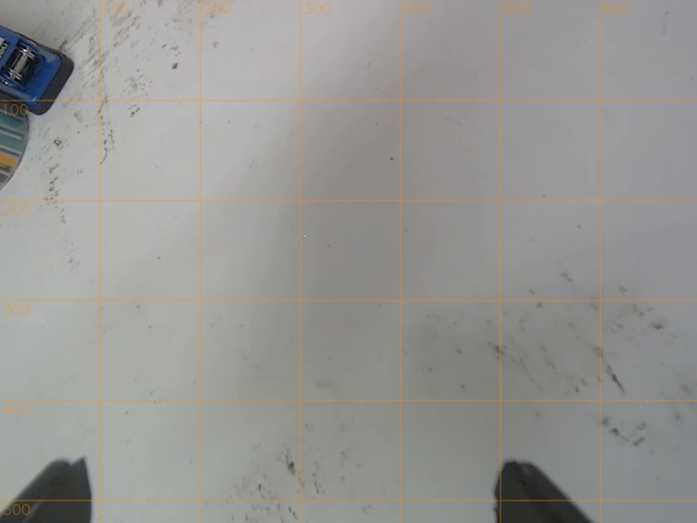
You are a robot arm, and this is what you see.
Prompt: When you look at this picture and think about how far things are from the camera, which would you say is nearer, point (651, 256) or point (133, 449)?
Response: point (651, 256)

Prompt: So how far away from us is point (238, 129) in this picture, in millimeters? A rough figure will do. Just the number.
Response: 237

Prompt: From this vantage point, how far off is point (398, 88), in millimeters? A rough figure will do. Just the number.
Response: 217

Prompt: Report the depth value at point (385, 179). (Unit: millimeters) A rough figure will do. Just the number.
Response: 208

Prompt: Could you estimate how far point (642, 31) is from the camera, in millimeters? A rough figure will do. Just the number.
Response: 194

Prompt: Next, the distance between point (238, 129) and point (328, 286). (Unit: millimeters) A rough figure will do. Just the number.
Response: 84

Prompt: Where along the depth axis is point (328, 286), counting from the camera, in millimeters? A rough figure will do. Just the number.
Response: 204

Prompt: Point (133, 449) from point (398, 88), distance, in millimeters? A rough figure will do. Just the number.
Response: 171

